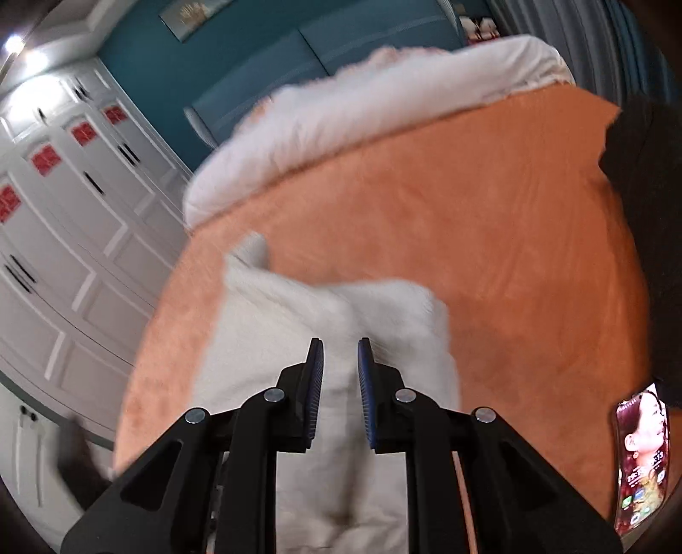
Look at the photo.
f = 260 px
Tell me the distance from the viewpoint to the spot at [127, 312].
The camera is 1.12 m from the spot at [127, 312].

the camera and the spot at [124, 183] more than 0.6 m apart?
Yes.

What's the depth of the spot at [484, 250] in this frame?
It's 0.32 m away.

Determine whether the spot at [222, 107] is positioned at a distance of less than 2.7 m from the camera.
Yes.

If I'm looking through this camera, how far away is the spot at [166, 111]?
I'd say 1.42 m.

